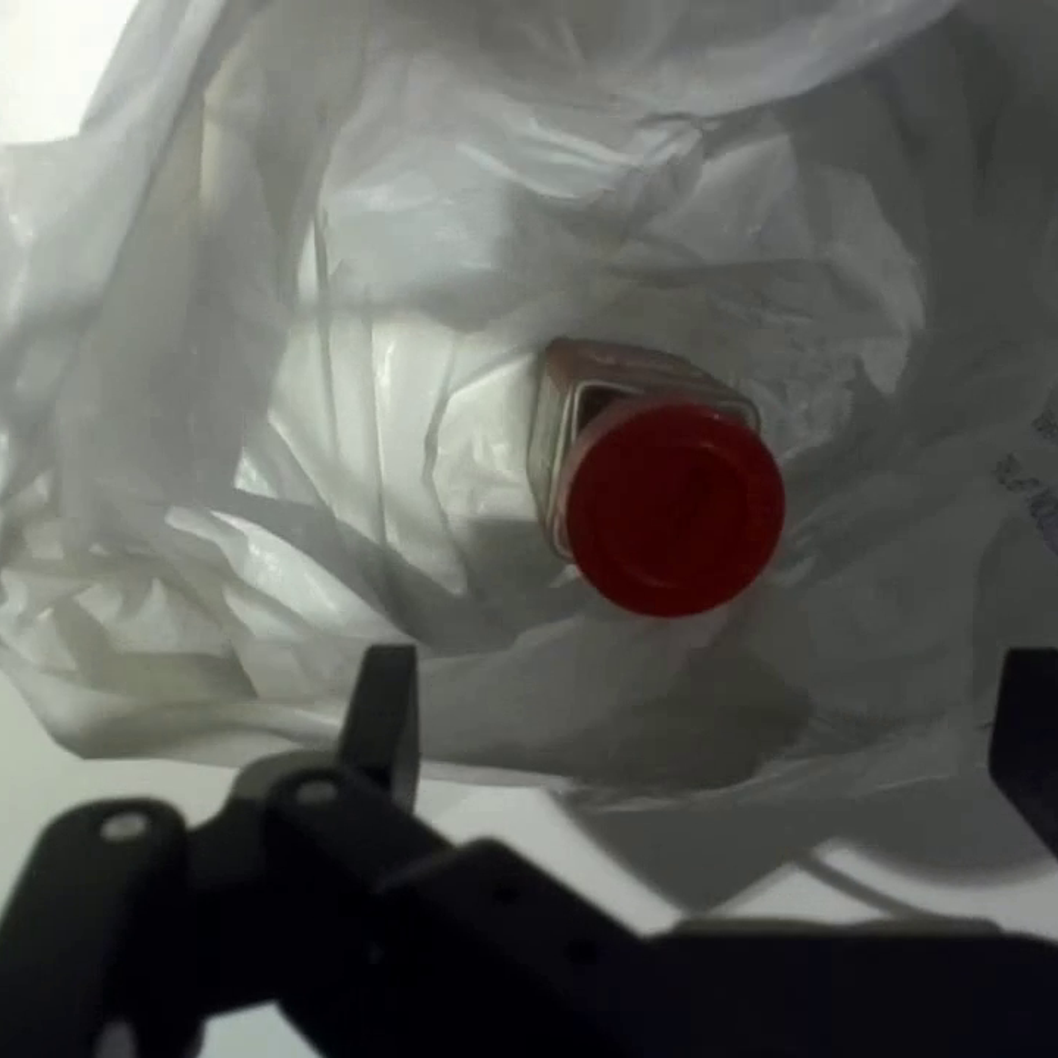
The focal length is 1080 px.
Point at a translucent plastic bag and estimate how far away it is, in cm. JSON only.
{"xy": [838, 144], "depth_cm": 29.4}
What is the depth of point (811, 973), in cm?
9.1
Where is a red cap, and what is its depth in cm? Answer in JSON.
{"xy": [675, 482], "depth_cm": 20.9}
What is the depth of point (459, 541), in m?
0.312
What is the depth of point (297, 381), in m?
0.298
